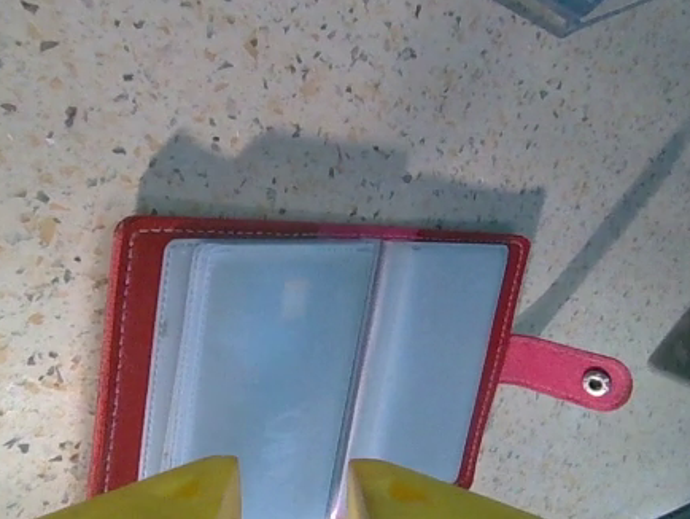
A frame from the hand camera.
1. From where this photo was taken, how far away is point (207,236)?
Its depth is about 147 mm.
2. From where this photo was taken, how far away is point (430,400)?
Its depth is about 218 mm.
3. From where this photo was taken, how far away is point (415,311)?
Its depth is about 200 mm.
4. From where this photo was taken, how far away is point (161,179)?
Its depth is about 141 mm.
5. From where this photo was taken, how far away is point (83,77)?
Its depth is about 124 mm.
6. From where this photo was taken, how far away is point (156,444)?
Its depth is about 149 mm.
